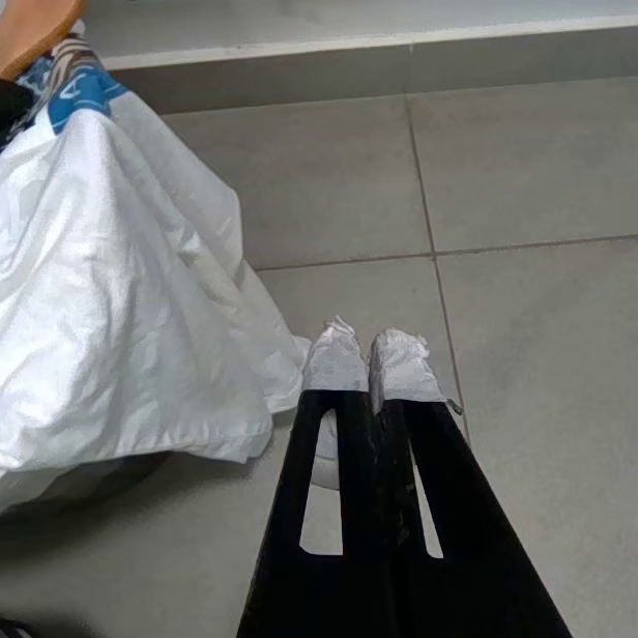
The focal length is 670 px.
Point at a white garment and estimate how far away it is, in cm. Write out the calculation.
Pixel: (82, 343)
Opposite edges: (0, 154), (57, 467)
Apparent span = √((57 − 0)² + (467 − 154)²) = 318 px
Physical span ≈ 17.7 cm
Depth = focal length × physical span ÷ apparent span = 670 × 17.7 ÷ 318 = 37.3 cm
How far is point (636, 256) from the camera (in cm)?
78.1
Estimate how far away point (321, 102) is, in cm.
87.0
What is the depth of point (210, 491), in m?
0.696
